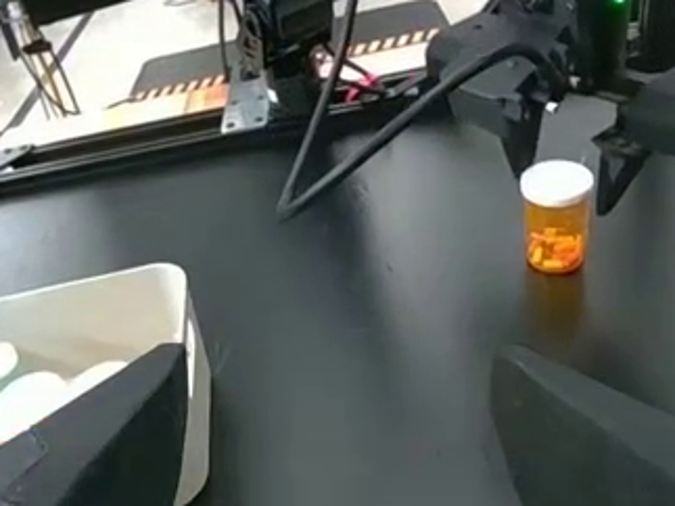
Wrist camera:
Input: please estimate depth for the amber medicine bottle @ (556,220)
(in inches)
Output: 17.6 inches
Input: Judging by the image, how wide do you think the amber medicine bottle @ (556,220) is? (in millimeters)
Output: 43 millimeters
